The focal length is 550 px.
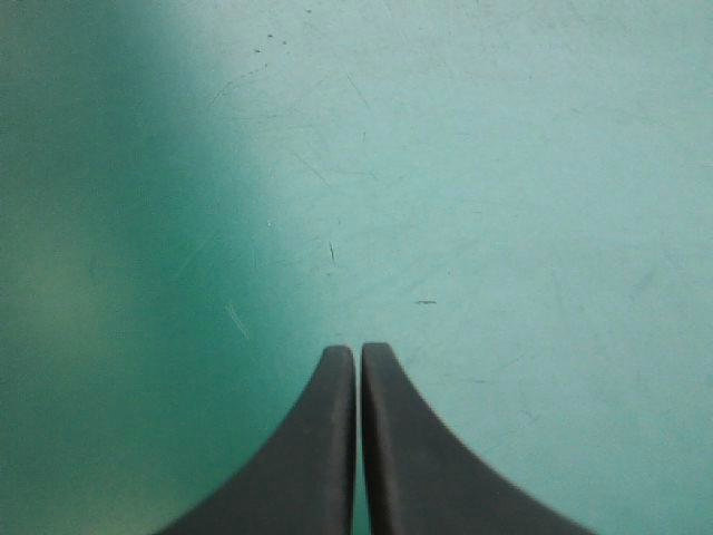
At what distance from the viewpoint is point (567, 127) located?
0.946 ft

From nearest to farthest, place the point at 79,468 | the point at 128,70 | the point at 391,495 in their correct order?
the point at 391,495
the point at 79,468
the point at 128,70

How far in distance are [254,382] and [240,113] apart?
148 millimetres

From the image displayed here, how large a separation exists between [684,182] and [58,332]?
30.5cm

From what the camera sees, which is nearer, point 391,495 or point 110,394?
point 391,495

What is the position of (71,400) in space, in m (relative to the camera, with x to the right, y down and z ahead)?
(-0.121, 0.070, 0.241)

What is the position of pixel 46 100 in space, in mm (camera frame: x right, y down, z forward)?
(-173, -79, 316)

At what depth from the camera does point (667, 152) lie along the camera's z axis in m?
0.279

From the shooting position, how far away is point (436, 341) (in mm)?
243

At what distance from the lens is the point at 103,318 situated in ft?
0.842

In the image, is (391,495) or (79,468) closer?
(391,495)

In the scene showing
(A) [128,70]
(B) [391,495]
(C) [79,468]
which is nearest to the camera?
(B) [391,495]

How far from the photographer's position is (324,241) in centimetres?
26.7

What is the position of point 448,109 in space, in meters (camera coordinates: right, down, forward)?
(0.052, -0.070, 0.298)

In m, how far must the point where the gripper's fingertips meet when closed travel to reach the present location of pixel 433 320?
0.132

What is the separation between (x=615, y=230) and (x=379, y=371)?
0.202 meters

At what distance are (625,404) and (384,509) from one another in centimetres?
19.8

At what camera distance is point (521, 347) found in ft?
0.786

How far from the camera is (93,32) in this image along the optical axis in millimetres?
337

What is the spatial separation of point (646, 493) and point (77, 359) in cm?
24.2

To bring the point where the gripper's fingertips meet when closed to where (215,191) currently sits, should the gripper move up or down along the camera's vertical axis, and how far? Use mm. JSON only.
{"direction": "up", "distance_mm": 57}

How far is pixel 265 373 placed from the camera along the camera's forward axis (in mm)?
241

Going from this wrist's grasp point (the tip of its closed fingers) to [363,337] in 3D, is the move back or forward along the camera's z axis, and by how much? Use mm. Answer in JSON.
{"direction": "forward", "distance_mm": 126}

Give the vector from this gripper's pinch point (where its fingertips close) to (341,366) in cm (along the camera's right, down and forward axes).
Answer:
(-0.4, -0.8, -1.7)

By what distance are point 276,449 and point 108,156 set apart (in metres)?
0.260

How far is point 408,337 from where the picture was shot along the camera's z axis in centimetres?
24.4
